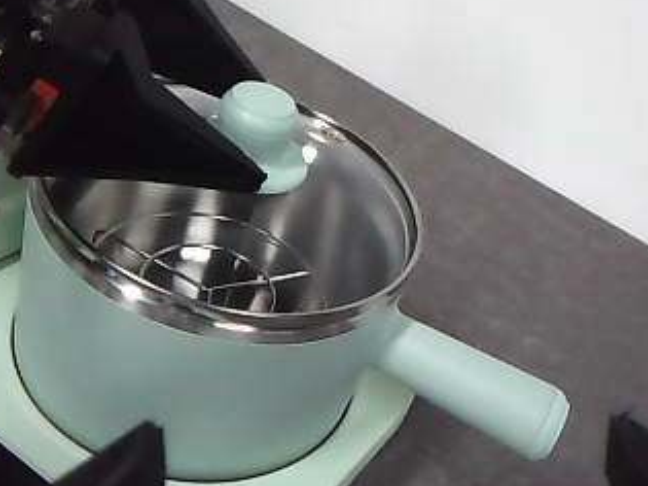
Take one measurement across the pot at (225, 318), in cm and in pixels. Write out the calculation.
Physical size ≈ 15.2 cm
Opposite edges: (271, 87), (296, 457)
Size in the image = √((296 - 271)² + (457 - 87)²) = 371 px
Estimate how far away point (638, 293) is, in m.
0.691
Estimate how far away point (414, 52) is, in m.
0.797
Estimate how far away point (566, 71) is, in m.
0.742
